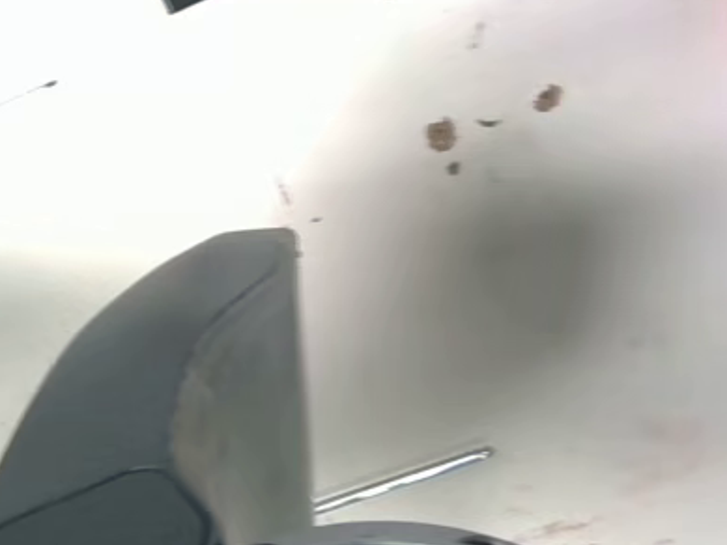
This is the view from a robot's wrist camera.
Question: Could you estimate how far the spot at (640, 252) is from the camera, in mm?
Answer: Approximately 309 mm.

Question: Tell me how far into the scene the spot at (122, 230) sits, measured from the camera. Use mm.
Answer: Approximately 293 mm.

Question: Give the 3D distance separating the spot at (417, 96) and the spot at (699, 277). Use mm.
Answer: Approximately 142 mm.

Question: Which is closer: the spot at (417, 96), the spot at (699, 277)?
Answer: The spot at (417, 96).

Question: Compute the depth of the spot at (511, 394) in camera coordinates. Use mm.
Answer: Approximately 342 mm.

Question: Range to the spot at (94, 252), in mm?
Answer: Approximately 297 mm.

